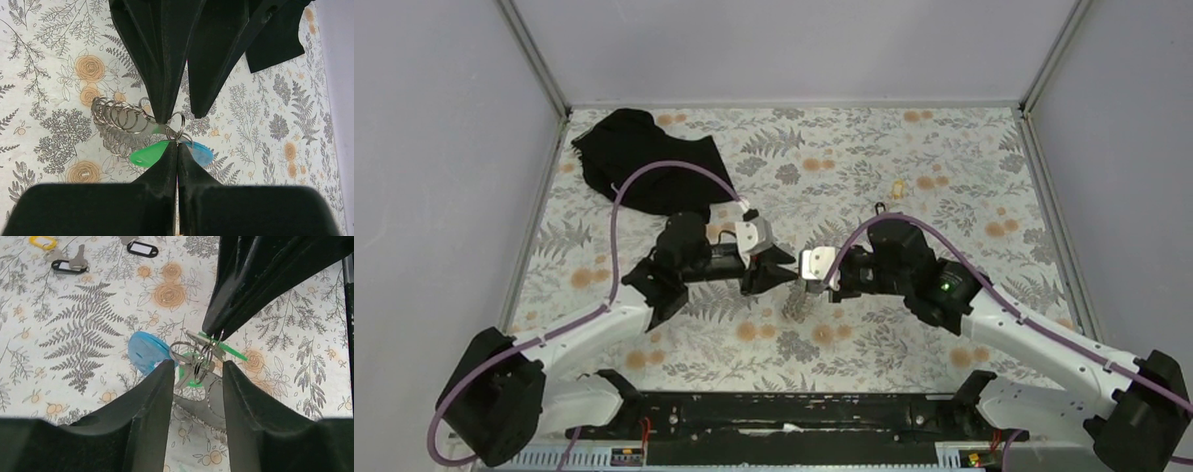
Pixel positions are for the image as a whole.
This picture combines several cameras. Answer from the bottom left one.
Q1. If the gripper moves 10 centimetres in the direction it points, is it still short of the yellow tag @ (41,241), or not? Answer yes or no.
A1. yes

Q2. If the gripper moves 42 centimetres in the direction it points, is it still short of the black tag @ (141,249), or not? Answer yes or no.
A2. no

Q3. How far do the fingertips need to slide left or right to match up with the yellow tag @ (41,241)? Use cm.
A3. Looks like 24 centimetres to the left.

